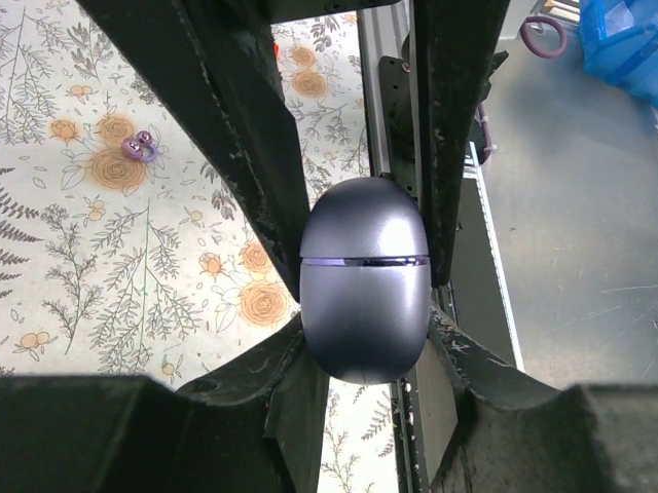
[request] Tell me how far the end effector's fingertips are from the grey charging case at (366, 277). Roughly is fine. Don't use digits.
[reply] Sixty-five millimetres
